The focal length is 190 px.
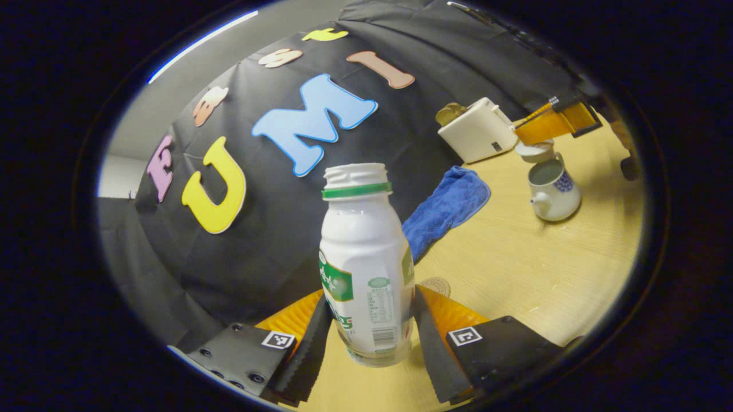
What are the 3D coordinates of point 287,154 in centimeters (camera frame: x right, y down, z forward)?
(-26.5, -20.5, 54.4)

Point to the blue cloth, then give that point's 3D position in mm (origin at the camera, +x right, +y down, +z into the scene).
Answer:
[446,209], at (192, 0, 411)

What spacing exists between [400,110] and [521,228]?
58.4 centimetres

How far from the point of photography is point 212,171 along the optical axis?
0.521 m

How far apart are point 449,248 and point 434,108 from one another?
600 mm

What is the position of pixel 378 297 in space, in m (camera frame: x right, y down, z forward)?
(0.006, 0.052, 0.084)

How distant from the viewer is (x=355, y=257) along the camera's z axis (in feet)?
0.272

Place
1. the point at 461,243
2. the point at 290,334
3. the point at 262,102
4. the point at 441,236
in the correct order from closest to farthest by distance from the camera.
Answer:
the point at 290,334
the point at 461,243
the point at 441,236
the point at 262,102

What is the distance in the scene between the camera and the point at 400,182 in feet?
1.893

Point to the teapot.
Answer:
(552, 186)

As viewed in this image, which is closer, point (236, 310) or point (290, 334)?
point (290, 334)

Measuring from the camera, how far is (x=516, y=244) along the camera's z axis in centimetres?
19.5

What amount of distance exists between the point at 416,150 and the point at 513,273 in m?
0.524

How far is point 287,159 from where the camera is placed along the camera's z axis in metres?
0.545

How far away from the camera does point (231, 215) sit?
0.529 metres

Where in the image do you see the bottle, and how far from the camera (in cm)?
(366, 262), 8.3 cm

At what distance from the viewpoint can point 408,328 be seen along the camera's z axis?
10.4 cm

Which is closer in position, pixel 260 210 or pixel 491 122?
pixel 491 122

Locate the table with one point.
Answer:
(532, 269)

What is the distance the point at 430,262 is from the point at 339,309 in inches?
11.56

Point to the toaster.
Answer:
[478,137]

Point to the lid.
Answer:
[535,151]

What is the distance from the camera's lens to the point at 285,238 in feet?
1.821
